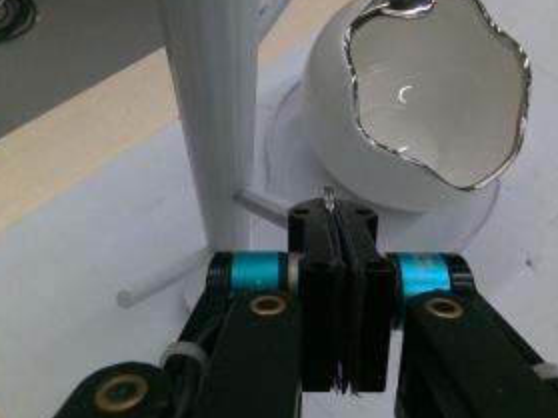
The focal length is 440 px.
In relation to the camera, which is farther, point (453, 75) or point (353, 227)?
point (453, 75)

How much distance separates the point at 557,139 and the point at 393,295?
33.8 centimetres

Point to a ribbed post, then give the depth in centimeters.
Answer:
(219,105), 10.2 centimeters

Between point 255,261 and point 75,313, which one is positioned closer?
point 255,261

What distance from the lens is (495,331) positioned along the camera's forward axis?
65 mm

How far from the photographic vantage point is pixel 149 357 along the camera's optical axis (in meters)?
0.244

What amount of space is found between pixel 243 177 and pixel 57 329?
18.0 centimetres

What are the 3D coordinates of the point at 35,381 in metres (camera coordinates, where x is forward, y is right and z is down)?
(0.235, -0.132, 0.094)

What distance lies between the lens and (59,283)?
260 millimetres

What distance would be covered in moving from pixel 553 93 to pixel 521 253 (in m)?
0.162

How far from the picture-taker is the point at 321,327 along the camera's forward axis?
0.271ft

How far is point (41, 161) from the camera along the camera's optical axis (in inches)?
12.38

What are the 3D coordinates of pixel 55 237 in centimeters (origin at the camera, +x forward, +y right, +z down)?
(27.3, -14.0, 1.8)

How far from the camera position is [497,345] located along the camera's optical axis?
6.2cm

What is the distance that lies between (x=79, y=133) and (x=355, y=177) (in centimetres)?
21.4

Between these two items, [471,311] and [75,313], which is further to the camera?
[75,313]

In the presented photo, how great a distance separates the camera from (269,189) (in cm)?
29.0

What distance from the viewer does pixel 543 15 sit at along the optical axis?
0.408 m
